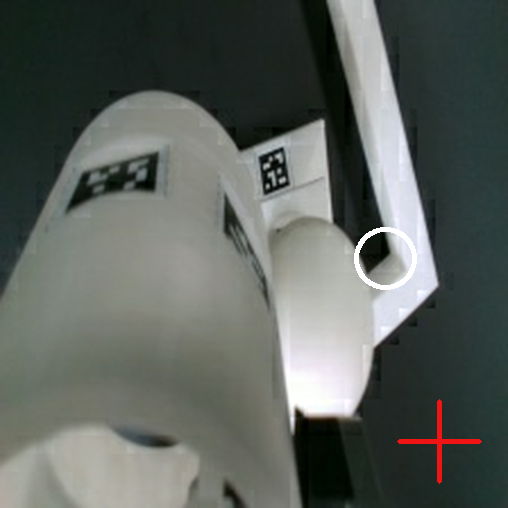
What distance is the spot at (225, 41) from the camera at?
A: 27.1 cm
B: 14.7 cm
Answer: A
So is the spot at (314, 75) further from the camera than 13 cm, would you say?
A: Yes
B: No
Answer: A
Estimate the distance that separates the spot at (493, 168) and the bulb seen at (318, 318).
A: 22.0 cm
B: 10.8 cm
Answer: A
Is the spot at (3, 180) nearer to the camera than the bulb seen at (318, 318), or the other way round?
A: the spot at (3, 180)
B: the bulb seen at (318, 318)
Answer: B
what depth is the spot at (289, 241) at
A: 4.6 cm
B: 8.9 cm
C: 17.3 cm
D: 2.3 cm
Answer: C
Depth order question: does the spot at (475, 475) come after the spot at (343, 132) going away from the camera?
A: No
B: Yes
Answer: B
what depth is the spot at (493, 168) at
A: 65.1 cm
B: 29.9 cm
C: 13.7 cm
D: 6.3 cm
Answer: B
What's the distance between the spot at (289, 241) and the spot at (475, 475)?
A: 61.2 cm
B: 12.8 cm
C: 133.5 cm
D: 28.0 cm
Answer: D
